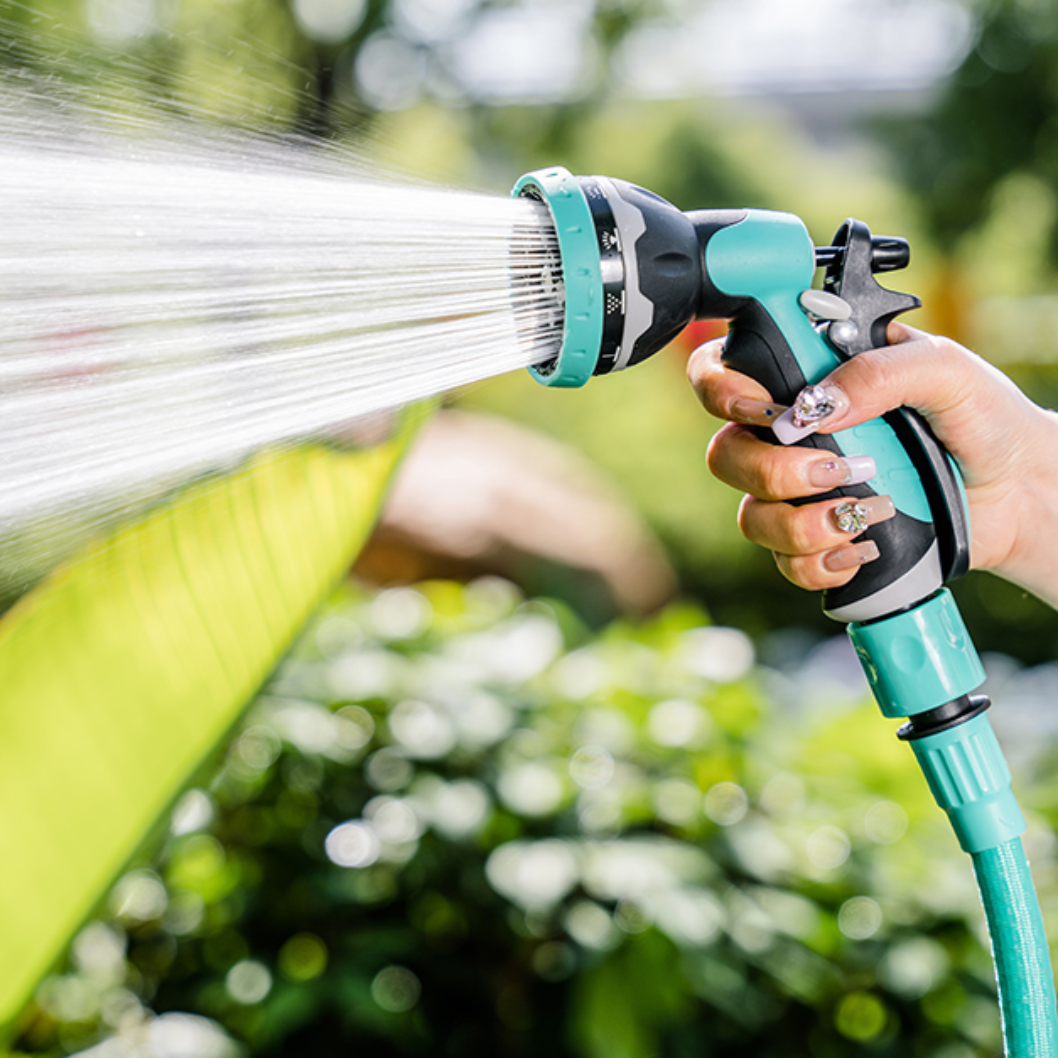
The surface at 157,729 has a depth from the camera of 524 mm.
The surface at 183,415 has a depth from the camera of 543 mm.
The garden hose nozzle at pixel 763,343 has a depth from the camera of 498 mm.
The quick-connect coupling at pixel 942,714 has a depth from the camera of 502 mm.
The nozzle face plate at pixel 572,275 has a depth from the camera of 474 mm.
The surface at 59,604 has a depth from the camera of 554 mm.
